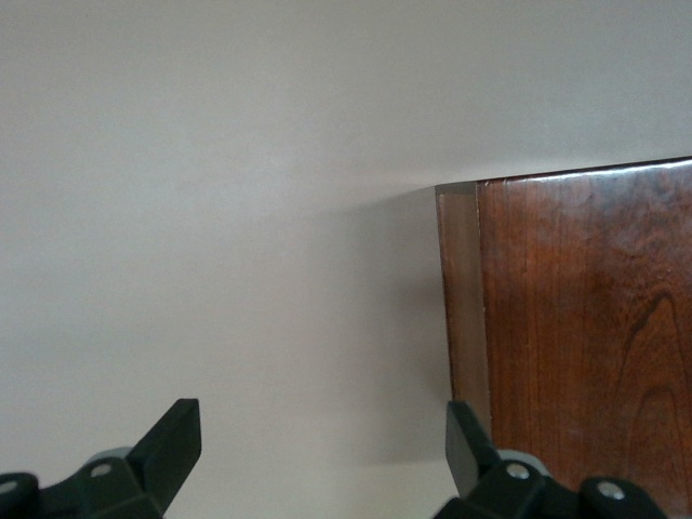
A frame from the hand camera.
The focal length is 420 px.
<question>How much extra distance from the camera does pixel x=157, y=176 have compared with the box @ x=584, y=323 (centimeters)? No need to be exact.</question>
<answer>21</answer>
<question>how far is it the box @ x=584, y=323 to pixel x=248, y=164
Use centimeters. No need to be exact.</question>
<answer>44</answer>
<question>is pixel x=453, y=124 closer than 90 cm to the camera
(yes/no)</question>
<answer>yes</answer>
<question>Straight-line distance, pixel x=521, y=254 to pixel x=671, y=290 (centimeters)? No need to be exact.</question>
<answer>14</answer>
<question>Distance of pixel x=248, y=164 from the lens (centimeters)? No need to be exact.</question>
<answer>57</answer>
<question>farther from camera: pixel x=76, y=249 than pixel x=521, y=254? (yes/no)</question>
<answer>yes</answer>
<question>How far does pixel x=208, y=407 lie from the point of view of this shot (centimeters)? No need to be exact.</question>
<answer>63</answer>
